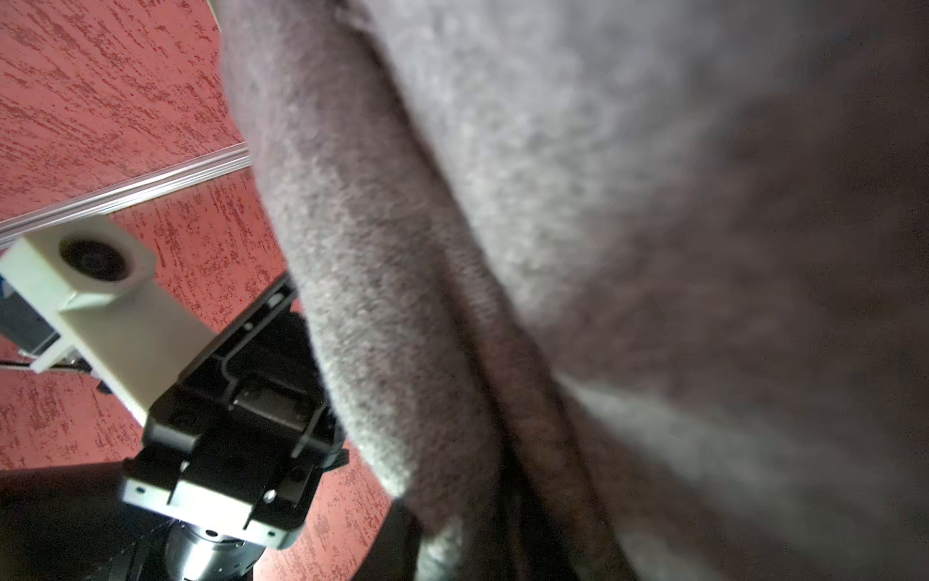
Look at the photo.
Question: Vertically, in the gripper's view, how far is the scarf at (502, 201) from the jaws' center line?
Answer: Up 76 millimeters

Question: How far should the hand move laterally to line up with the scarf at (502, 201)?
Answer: Right 6 millimeters

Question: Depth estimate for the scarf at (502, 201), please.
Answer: 51 millimeters

